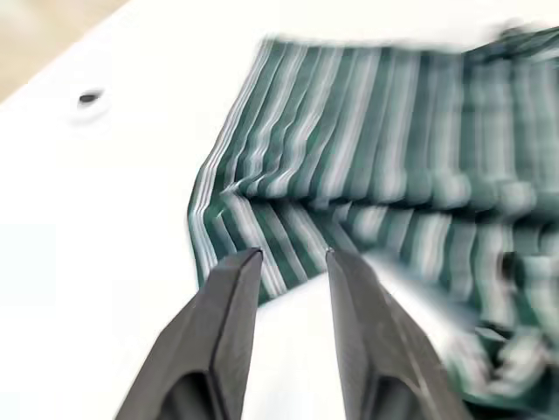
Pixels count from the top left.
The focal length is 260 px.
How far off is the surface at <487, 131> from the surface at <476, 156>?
Just about 29 mm.
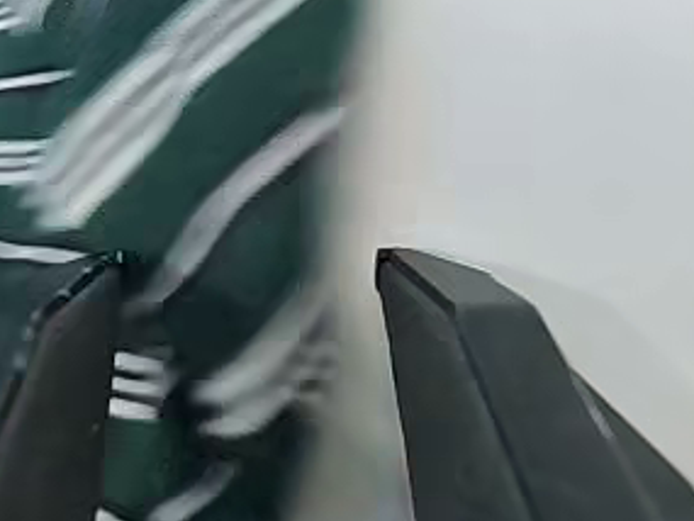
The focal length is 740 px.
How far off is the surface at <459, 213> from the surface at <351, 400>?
Just about 27 mm.
